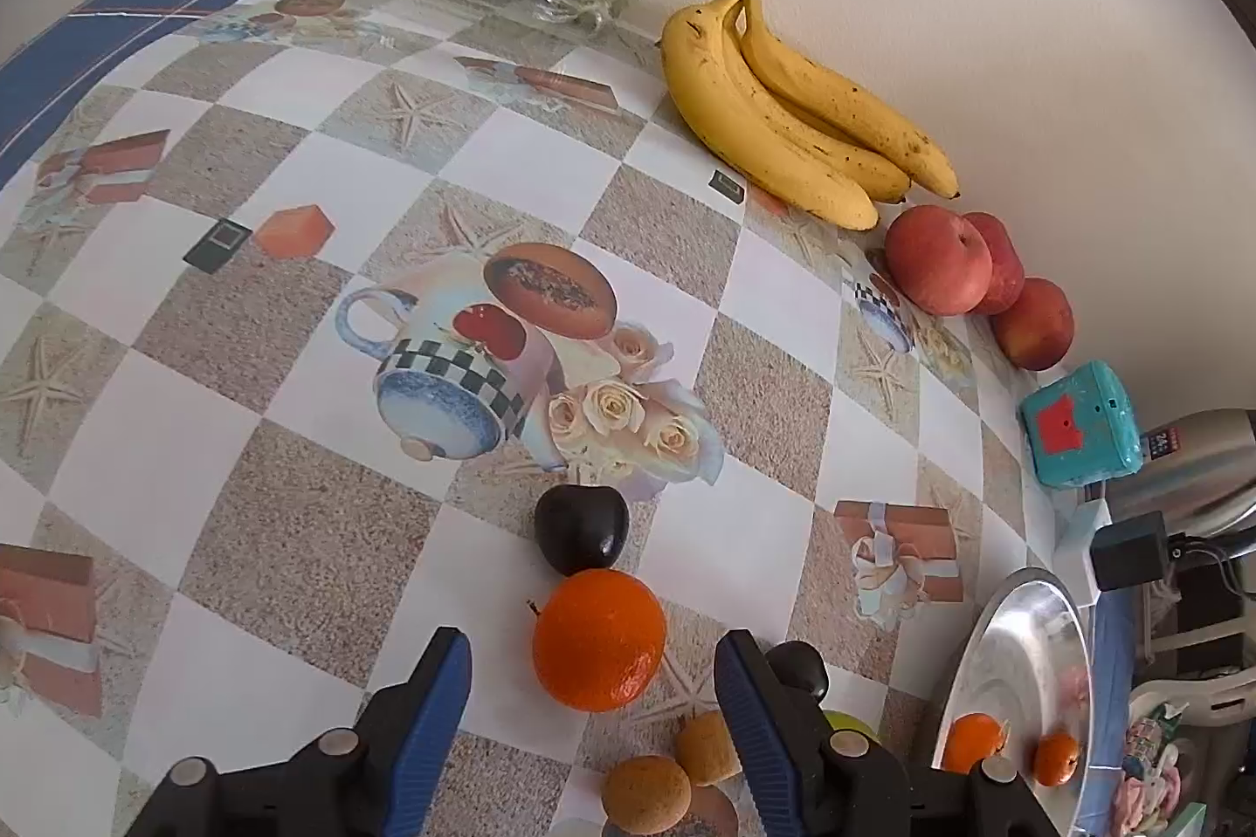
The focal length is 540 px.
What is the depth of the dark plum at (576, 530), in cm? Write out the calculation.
Actual span ≈ 2.8 cm
Edge pixels: (533, 530), (629, 530)
Apparent span = 629 - 533 = 96 px
Distance = focal length × actual span / apparent span = 540 × 2.8 / 96 = 15.8 cm
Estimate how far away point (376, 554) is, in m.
0.149
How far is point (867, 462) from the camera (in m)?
0.225
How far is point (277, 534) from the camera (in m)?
0.140
